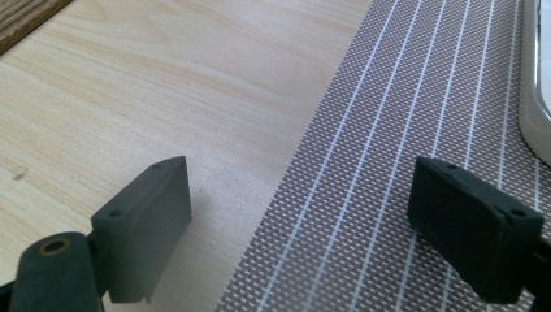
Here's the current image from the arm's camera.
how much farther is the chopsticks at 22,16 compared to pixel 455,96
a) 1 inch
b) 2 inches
a)
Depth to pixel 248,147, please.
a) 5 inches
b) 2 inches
a)
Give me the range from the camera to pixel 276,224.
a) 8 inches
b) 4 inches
b)
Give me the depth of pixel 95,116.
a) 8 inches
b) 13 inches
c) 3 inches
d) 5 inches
d)
